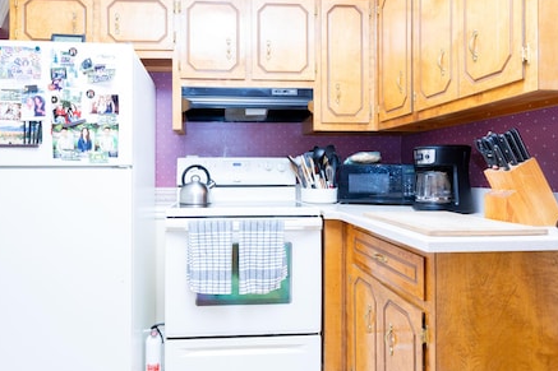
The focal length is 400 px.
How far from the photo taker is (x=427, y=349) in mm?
1240

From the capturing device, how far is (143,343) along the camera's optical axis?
204 centimetres

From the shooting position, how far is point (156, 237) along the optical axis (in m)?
2.41

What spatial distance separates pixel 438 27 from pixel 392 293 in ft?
3.60

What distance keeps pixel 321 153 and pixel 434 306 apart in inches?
50.8

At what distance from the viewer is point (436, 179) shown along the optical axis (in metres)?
1.90

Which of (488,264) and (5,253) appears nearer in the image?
(488,264)

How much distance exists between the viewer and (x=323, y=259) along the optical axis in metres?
2.01

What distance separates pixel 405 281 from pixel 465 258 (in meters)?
0.23

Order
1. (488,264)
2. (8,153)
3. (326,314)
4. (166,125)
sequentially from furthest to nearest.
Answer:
(166,125)
(326,314)
(8,153)
(488,264)

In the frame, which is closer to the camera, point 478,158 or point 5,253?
point 5,253

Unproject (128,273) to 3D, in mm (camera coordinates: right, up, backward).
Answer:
(-650, -378, -1692)

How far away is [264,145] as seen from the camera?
2.62 m

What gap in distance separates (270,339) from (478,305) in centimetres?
103

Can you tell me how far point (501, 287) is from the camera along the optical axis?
3.99 ft

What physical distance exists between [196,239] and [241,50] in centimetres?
111

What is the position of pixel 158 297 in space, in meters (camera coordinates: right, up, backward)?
(-0.75, -0.69, -2.45)

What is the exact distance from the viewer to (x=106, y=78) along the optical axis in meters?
1.64

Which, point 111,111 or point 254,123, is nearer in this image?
point 111,111

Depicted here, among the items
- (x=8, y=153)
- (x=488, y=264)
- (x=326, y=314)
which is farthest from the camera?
(x=326, y=314)

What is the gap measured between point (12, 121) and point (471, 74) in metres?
1.79

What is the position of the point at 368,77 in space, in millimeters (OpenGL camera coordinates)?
(510, 632, -2384)

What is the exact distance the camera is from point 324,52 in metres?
2.33
